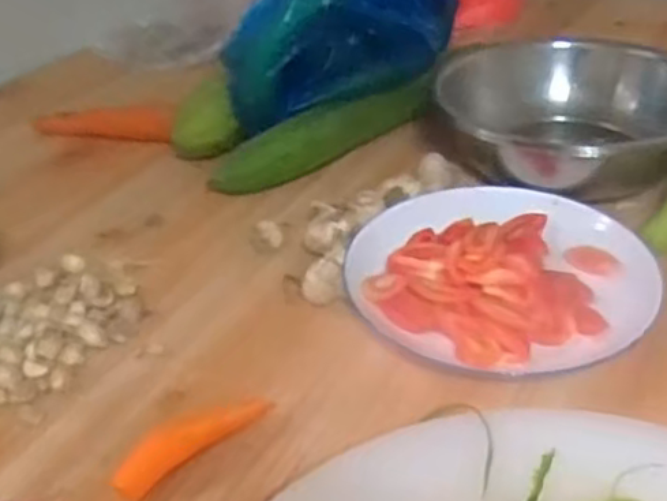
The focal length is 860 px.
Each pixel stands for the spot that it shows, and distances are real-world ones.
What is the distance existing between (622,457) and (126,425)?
1.079 feet

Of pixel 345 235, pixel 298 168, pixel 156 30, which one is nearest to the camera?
pixel 345 235

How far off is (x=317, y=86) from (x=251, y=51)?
2.98 inches

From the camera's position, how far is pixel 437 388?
61.5 centimetres

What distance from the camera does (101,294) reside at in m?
0.712

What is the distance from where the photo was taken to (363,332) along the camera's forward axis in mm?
658

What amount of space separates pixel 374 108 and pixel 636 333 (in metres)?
0.392

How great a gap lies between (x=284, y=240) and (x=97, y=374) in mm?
206

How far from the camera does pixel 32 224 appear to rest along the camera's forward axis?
2.845 ft

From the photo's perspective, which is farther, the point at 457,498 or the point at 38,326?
the point at 38,326

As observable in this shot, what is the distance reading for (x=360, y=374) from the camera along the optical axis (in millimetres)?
628

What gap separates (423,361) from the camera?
62.8cm

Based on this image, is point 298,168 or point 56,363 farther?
point 298,168

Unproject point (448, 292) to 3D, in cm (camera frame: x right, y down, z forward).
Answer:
(8.9, 3.3, 66.1)

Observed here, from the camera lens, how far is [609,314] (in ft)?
2.093

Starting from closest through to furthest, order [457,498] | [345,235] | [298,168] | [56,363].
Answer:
[457,498]
[56,363]
[345,235]
[298,168]

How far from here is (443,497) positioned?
0.494m

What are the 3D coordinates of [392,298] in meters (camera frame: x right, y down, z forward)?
(0.046, 0.037, 0.668)

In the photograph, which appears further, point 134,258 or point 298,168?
point 298,168

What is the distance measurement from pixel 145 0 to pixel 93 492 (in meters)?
0.814

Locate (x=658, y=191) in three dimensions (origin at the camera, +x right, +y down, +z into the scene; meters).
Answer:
(0.304, -0.055, 0.789)

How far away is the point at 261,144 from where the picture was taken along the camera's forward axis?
2.833ft

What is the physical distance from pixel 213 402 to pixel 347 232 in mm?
192
